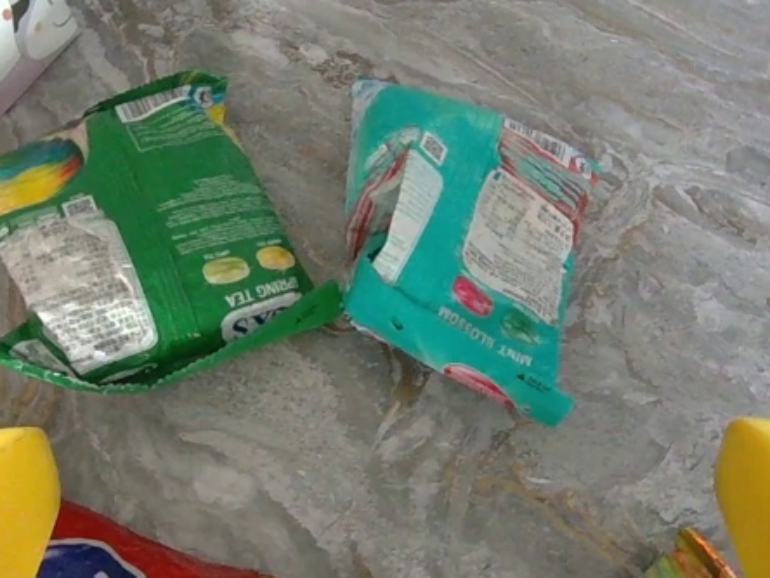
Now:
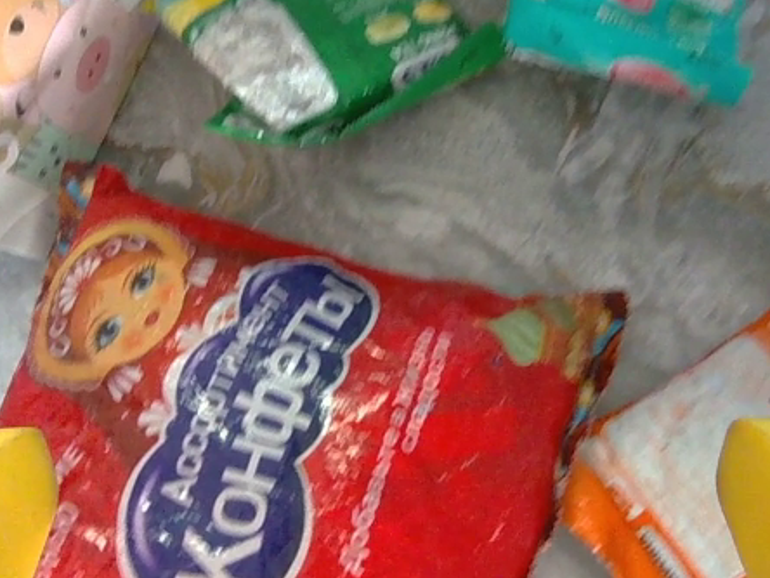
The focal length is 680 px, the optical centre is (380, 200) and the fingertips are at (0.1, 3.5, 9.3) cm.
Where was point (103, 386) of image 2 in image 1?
out of view
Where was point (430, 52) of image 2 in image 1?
[267, 303]
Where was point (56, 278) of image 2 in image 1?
out of view
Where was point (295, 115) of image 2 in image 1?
[105, 353]
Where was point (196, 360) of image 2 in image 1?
out of view
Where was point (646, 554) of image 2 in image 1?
out of view
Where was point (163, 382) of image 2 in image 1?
out of view
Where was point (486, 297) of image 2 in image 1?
out of view
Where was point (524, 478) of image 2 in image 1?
out of view
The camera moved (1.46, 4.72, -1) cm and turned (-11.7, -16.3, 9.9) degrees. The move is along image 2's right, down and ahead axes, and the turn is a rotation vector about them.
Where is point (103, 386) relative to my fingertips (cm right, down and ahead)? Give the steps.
Same point in image 1: out of view, so can't triangulate
Depth ~ 23.0 cm
Right of the camera = (x - centre x) * depth / focal length = (103 - 380) * 23.0 / 680 = -9.4 cm
Down from the camera = (y - centre y) * depth / focal length = (386 - 200) * 23.0 / 680 = 6.3 cm
Offset = (right, down, depth) - fingertips = (-9.4, 6.3, 23.0) - (0.1, 3.5, 9.3) = (-9.5, 2.8, 13.7) cm
Between the fingers? no
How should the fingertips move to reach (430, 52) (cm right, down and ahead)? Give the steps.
Same point in image 1: (267, 303)
Lens distortion: small
With the camera's turn undone = (267, 303) rotated by (11.7, 16.3, -9.9) degrees = (469, 164)
Disparity in y = 164 - 52 = 112 px
Pixels from centre = 164 - 200 = -36 px
Depth = (focal length * move down - pixels from centre * move ahead) / disparity = (680 * 4.72 - (-36) * (-1)) / 112 = (3209.6 - 36) / 112 = 3173.6 / 112 = 28.3 cm
Right of the camera = (x - centre x) * depth / focal length = (430 - 380) * 28.3 / 680 = 2.1 cm
Down from the camera = (y - centre y) * depth / focal length = (52 - 200) * 28.3 / 680 = -6.2 cm
Offset = (right, down, depth) - fingertips = (2.1, -6.2, 28.3) - (0.1, 3.5, 9.3) = (2.0, -9.7, 19.0) cm
Between the fingers? no
